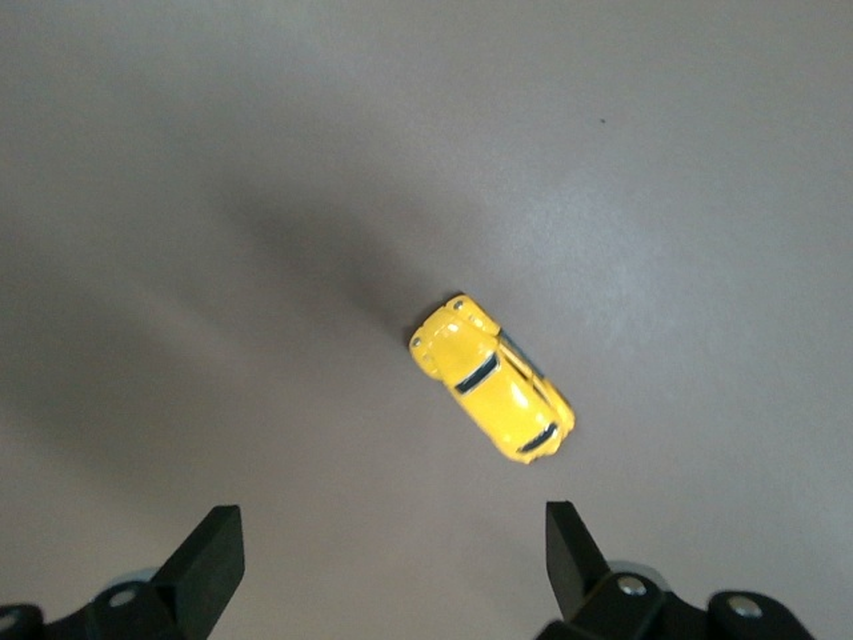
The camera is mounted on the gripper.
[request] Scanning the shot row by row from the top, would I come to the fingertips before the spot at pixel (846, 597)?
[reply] yes
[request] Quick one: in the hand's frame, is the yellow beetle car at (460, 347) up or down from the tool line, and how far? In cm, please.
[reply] 3.3 centimetres up
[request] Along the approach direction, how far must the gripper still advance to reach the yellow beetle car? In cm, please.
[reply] roughly 11.7 centimetres
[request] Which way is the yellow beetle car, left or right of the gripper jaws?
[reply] right
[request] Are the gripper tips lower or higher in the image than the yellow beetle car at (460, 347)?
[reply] lower
